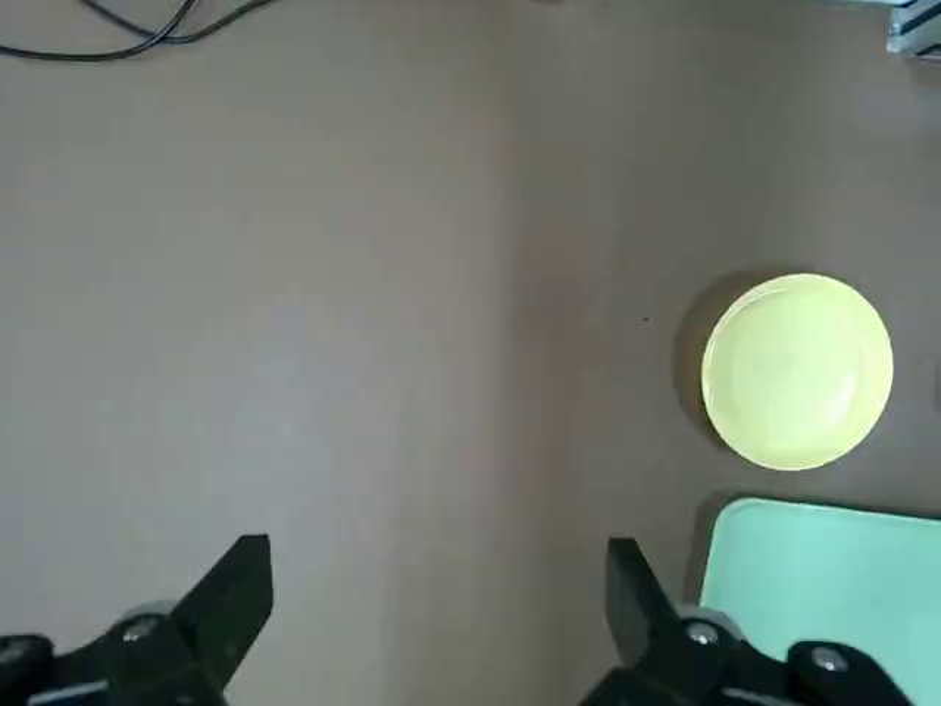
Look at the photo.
Width-wise, the yellow plate comes in at 7.3in.
The yellow plate has a depth from the camera of 21.3in.
A string stretched from the green tray at (x=799, y=572) to the yellow plate at (x=799, y=353) would measure 8.7in.
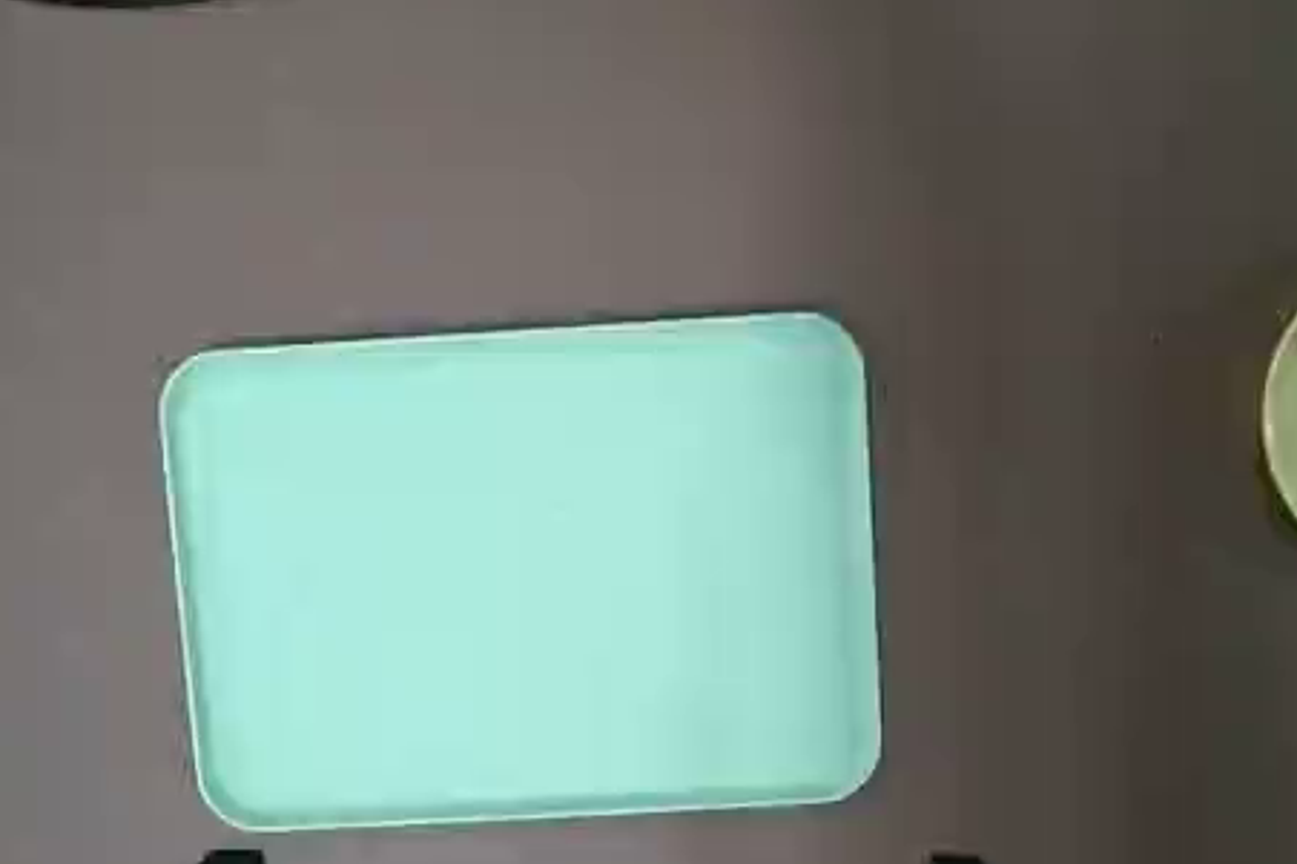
Width-wise, the green tray comes in at 10.7in.
The green tray has a depth from the camera of 24.3in.
